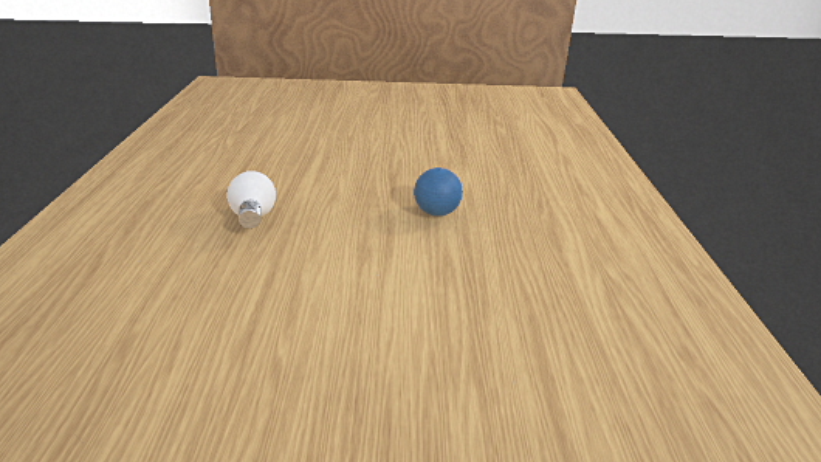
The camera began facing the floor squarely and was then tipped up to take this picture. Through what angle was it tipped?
59°

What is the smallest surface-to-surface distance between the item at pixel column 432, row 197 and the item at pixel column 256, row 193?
4.4 in

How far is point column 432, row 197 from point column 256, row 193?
5.4 in

